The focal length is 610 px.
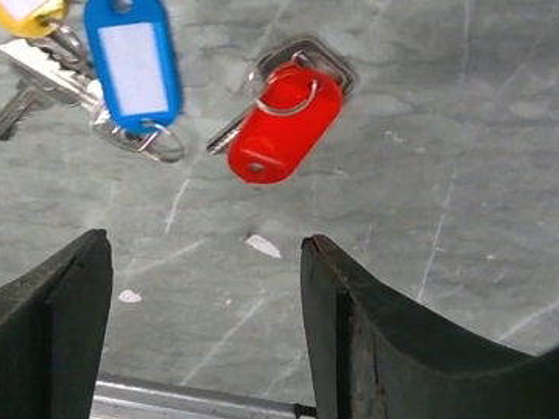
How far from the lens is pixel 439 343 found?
0.263 feet

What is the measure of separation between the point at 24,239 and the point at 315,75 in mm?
143

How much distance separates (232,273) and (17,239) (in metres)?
0.088

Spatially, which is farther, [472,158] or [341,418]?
[472,158]

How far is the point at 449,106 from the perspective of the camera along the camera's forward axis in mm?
176

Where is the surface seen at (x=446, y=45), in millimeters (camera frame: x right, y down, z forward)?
(44, -43, 162)

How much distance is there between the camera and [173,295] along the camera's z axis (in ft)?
0.846

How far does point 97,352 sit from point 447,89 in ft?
0.377

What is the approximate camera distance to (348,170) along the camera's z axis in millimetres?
198

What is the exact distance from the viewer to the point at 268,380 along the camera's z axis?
0.302 metres

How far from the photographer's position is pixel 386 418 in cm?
6.7

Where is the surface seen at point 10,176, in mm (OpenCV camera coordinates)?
(-98, -12, 215)

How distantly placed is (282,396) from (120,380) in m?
0.085

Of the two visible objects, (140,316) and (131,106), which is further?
(140,316)

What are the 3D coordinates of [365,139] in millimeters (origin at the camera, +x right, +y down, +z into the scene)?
(26, -21, 188)

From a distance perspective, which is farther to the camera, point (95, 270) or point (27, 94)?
point (27, 94)

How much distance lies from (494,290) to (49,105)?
0.560 feet

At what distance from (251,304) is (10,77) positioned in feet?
0.430

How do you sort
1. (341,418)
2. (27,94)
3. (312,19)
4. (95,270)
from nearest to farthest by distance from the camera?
(341,418) → (95,270) → (312,19) → (27,94)

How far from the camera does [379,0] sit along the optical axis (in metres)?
0.154

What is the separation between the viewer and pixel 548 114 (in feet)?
0.575

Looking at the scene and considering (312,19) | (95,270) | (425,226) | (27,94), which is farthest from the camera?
(425,226)

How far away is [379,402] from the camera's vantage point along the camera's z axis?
7.0 centimetres
